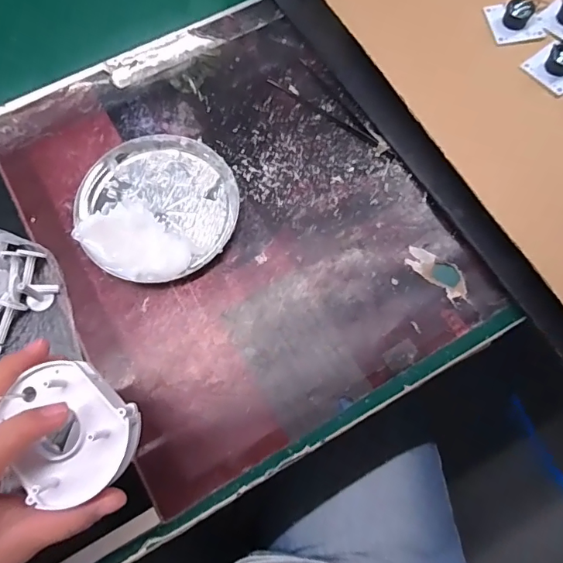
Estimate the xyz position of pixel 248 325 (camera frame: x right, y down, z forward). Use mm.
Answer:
(-25, 33, 343)

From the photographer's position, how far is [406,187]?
1.247 ft

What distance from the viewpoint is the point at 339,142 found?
0.39m

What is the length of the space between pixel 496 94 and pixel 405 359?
0.814 feet

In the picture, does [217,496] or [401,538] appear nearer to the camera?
[217,496]

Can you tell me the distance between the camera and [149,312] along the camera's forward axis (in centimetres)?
34.5

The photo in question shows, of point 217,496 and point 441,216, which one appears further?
point 441,216

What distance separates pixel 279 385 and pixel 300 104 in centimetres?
24.8

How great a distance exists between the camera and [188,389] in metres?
0.33

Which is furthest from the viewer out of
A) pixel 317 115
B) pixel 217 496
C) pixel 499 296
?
pixel 317 115

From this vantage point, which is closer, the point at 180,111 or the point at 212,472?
the point at 212,472

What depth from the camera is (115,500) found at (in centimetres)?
23.3

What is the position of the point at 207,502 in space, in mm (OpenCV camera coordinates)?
(-49, 147, 302)

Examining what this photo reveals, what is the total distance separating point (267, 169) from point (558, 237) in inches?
9.72

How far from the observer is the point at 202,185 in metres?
0.38

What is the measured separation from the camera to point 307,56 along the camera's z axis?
0.42m

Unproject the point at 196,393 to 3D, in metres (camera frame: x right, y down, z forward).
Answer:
(-0.062, 0.081, 0.327)

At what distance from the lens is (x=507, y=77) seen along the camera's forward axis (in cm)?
39.3

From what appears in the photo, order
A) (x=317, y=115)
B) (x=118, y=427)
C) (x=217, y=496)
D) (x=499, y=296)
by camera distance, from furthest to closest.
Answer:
1. (x=317, y=115)
2. (x=499, y=296)
3. (x=217, y=496)
4. (x=118, y=427)

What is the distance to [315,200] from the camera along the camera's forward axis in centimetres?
37.6

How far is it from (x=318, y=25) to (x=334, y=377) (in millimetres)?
323

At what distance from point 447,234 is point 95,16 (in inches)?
34.76

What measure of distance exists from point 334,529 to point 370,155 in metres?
0.36
